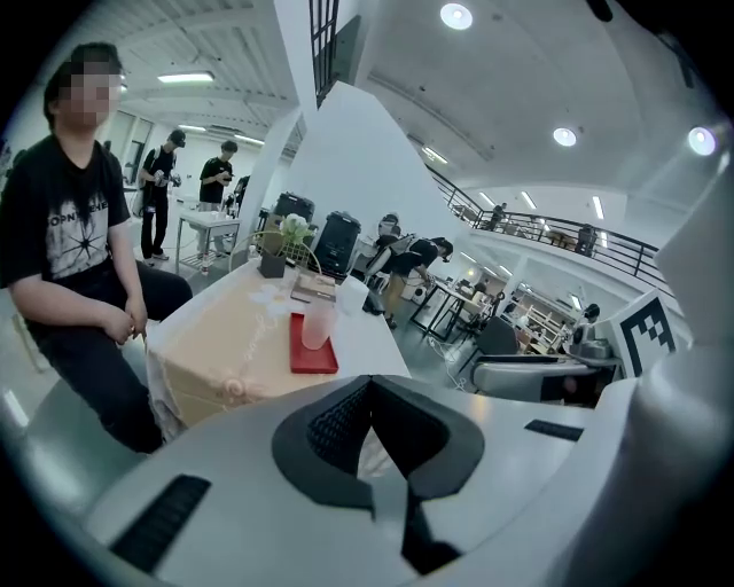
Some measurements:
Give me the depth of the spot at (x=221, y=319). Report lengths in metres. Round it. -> 0.3m
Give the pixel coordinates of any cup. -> (x=318, y=326)
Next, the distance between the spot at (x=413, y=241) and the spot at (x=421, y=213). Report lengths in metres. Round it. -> 2.1m
